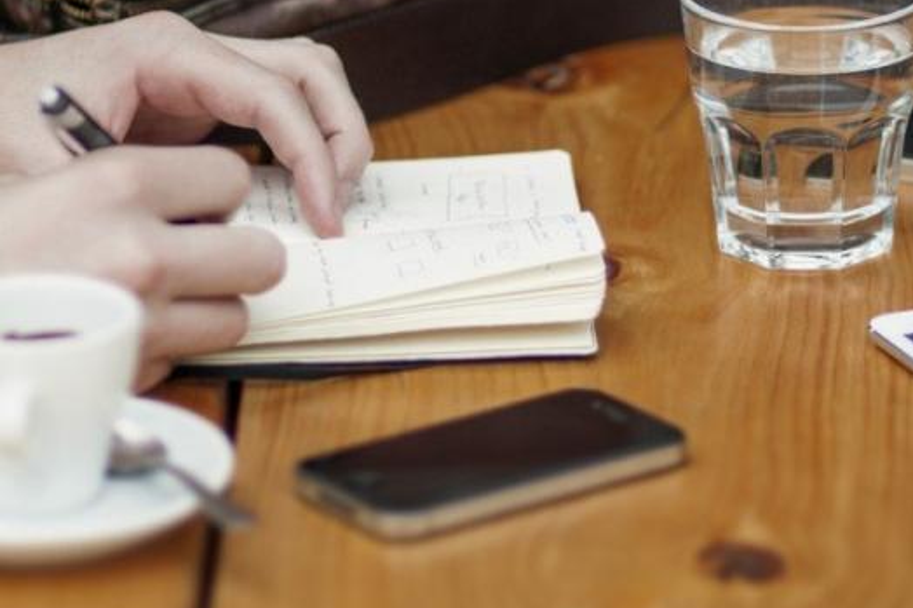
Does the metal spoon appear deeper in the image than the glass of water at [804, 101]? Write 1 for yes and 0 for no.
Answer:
0
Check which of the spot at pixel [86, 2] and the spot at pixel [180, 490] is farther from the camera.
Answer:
The spot at pixel [86, 2]
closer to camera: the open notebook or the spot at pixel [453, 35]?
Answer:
The open notebook
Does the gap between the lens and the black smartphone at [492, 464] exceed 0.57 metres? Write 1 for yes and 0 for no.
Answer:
1
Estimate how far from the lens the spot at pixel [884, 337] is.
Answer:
Approximately 1.079 metres
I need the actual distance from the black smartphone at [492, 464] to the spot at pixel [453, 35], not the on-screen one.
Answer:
Approximately 0.367 metres
